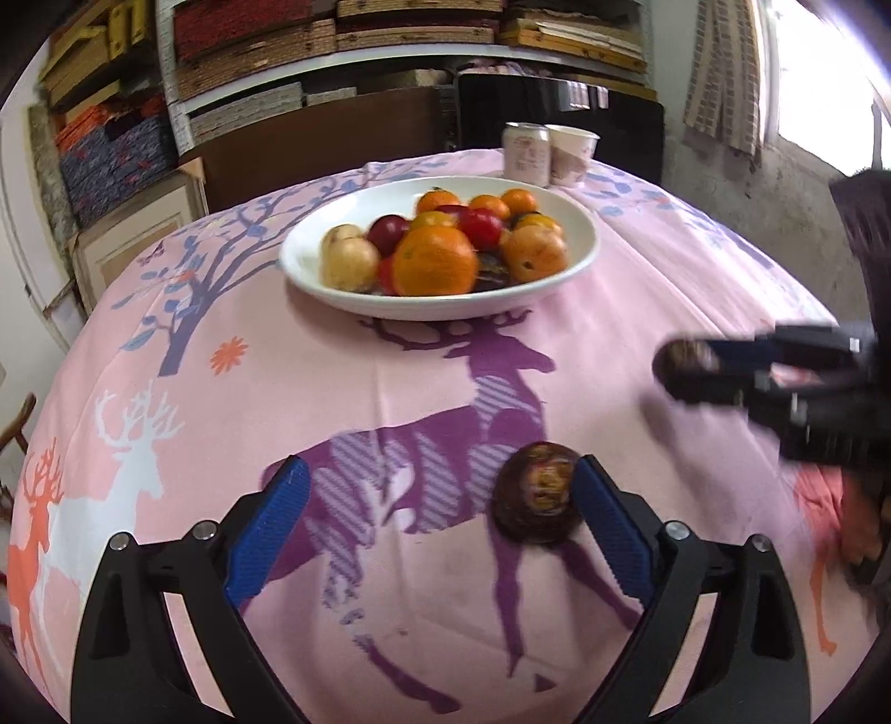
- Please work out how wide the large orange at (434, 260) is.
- 1.8 inches
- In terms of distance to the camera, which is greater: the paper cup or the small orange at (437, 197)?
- the paper cup
